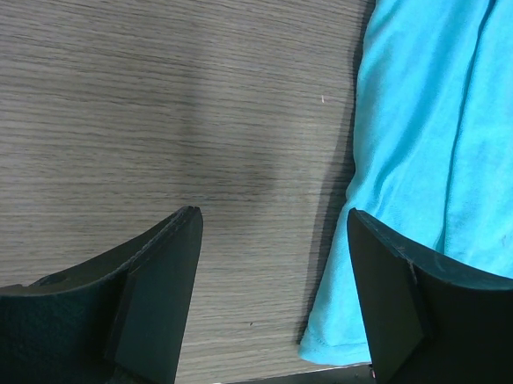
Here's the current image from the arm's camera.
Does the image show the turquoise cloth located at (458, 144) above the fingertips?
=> yes
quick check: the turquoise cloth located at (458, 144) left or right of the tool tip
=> right
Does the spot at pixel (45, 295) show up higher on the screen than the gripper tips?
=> no
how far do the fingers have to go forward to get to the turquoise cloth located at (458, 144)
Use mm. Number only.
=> 71
